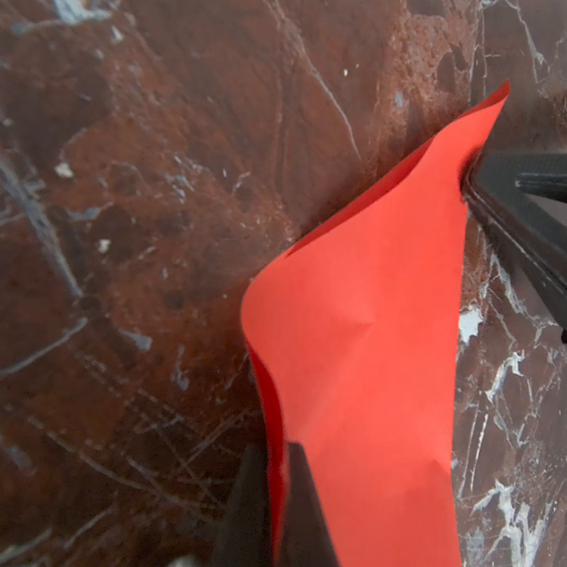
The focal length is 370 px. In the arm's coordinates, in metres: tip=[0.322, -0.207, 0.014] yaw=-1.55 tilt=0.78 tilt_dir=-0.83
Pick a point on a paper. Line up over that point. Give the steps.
Paper: pixel (352, 306)
Spot straight below the gripper: (261, 451)
Gap right in the picture ≈ 0.029 m
Gap up in the picture ≈ 0.035 m
Picture right, in the arm's axes = (cos(yaw), sin(yaw)) = (cos(-1.55), sin(-1.55)) = (0.021, -1.000)
Picture up, in the arm's axes = (-sin(yaw), cos(yaw)) = (1.000, 0.021)
Move = gap right * picture right + gap up * picture up = 0.029 * (0.021, -1.000) + 0.035 * (1.000, 0.021) = (0.036, -0.028) m
Target = tip + move = (0.322, -0.207) + (0.036, -0.028) = (0.358, -0.235) m
Distance to move = sqrt(0.036^2 + (-0.028)^2) = 0.046 m
Lined up before moving (within 0.02 m)? 0.046 >= 0.02, so no
